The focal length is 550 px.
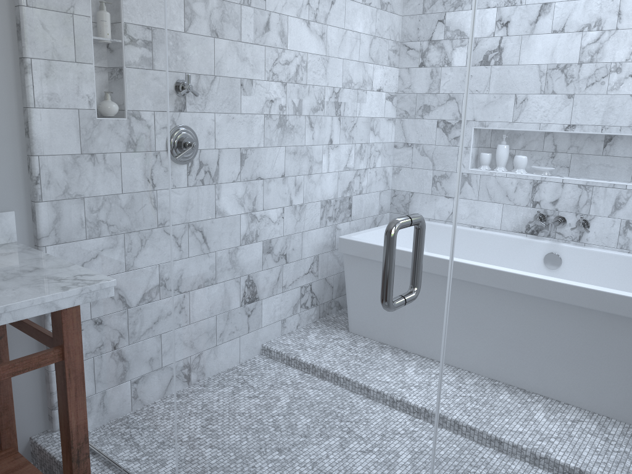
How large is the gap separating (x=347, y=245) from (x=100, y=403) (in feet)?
6.94

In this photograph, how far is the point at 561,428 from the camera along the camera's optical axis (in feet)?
11.0

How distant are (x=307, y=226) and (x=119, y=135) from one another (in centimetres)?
159

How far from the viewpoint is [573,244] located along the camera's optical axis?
448cm

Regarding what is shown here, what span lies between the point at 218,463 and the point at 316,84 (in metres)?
3.14

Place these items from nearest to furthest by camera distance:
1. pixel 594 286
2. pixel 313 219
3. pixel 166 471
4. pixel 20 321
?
pixel 20 321, pixel 166 471, pixel 594 286, pixel 313 219

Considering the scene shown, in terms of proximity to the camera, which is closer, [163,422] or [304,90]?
[163,422]

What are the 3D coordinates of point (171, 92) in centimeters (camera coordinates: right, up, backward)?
(-113, 113, -427)

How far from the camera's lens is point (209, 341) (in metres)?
3.79

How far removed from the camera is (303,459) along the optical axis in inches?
117

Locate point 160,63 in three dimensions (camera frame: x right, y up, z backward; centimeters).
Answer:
(-123, 137, -432)

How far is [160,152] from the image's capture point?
162 inches

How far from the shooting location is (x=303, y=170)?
177 inches

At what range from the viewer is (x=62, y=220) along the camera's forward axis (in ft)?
13.5

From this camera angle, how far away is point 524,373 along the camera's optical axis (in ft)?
12.1

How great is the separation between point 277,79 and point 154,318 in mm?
2194

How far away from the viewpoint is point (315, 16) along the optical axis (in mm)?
4848

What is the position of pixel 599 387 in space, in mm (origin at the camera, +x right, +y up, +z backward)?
(1849, -984, -3568)

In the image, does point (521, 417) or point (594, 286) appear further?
point (594, 286)

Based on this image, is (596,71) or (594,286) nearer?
(594,286)

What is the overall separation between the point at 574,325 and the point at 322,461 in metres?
1.97

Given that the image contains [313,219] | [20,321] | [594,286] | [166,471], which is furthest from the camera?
[313,219]

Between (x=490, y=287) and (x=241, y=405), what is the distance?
1905 mm
